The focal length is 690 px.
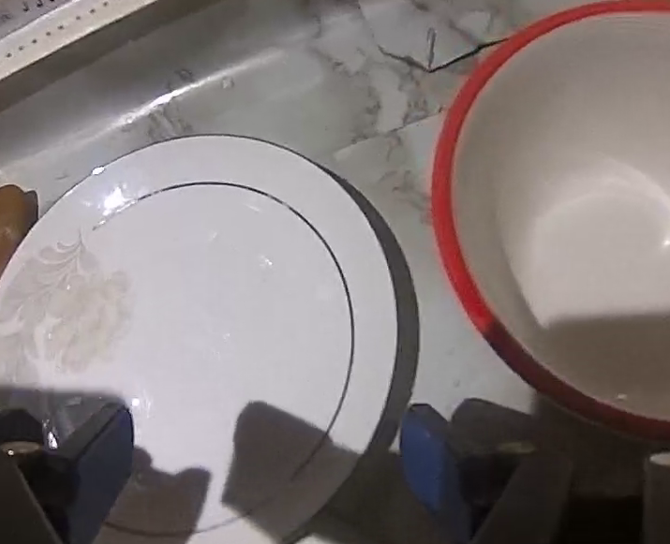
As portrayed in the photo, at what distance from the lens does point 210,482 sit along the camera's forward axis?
0.214 meters

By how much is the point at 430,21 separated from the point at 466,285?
15.3cm

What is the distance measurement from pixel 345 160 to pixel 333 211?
30 millimetres

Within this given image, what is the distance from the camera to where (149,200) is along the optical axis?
254 millimetres

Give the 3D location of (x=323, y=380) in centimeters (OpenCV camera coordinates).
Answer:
(-0.3, 3.4, 21.9)

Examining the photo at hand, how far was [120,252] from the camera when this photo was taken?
0.828 feet

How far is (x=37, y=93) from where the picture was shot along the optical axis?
262mm

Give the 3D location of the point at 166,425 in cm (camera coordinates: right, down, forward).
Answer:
(-5.6, 5.2, 22.5)

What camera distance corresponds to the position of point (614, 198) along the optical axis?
216 mm

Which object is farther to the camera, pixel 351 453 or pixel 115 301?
pixel 115 301

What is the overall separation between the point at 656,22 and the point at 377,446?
0.147 metres

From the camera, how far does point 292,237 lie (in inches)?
9.25

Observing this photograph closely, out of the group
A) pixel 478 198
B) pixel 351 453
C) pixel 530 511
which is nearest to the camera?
pixel 530 511

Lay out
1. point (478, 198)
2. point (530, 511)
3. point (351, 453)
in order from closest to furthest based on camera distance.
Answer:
point (530, 511), point (478, 198), point (351, 453)

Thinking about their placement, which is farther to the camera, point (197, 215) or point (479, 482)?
point (197, 215)

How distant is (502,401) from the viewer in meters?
0.204

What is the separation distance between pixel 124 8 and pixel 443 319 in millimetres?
159

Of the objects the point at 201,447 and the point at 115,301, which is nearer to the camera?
the point at 201,447

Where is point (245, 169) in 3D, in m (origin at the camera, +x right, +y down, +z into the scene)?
(-0.032, -0.036, 0.244)

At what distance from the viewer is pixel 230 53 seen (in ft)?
0.901

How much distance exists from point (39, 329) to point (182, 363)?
0.061m

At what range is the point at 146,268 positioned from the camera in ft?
0.815

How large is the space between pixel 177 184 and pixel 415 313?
10.0 centimetres
